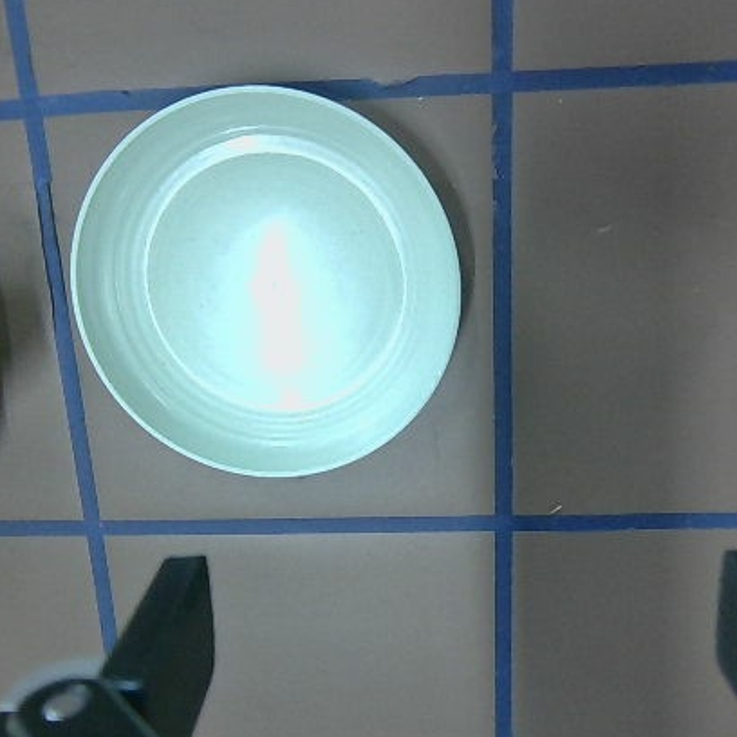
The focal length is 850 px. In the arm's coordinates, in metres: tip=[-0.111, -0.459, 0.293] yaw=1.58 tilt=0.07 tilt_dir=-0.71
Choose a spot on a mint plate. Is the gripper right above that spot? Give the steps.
Mint plate: at (100, 297)
Spot straight below the gripper: (463, 305)
Gap right in the image ≈ -0.186 m
Gap up in the image ≈ 0.005 m
Image right, in the arm's axes = (cos(yaw), sin(yaw)) = (cos(1.58), sin(1.58)) = (-0.009, 1.000)
Image up, in the arm's axes = (-sin(yaw), cos(yaw)) = (-1.000, -0.009)
Move = gap right × image right + gap up × image up = -0.186 × (-0.009, 1.000) + 0.005 × (-1.000, -0.009) = (-0.003, -0.186) m
Target = tip + move = (-0.111, -0.459) + (-0.003, -0.186) = (-0.114, -0.645) m
Distance to move = √((-0.003)² + (-0.186)²) = 0.186 m
Lined up (within 0.02 m)? 0.186 ≥ 0.02, so no
